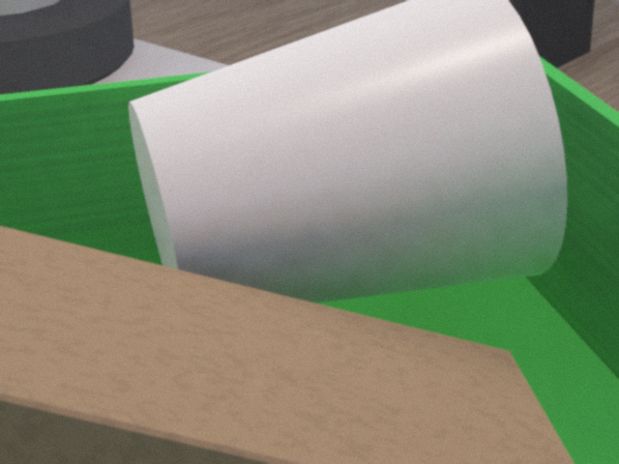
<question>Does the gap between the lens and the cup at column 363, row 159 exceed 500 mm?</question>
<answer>Nope</answer>
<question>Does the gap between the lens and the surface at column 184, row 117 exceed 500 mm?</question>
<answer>Nope</answer>
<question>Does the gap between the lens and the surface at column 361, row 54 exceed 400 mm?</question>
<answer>Nope</answer>
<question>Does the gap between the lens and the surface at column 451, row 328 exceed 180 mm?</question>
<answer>Yep</answer>
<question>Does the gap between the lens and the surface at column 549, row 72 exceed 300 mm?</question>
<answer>Yep</answer>
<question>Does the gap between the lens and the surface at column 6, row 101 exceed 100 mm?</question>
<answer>Yep</answer>
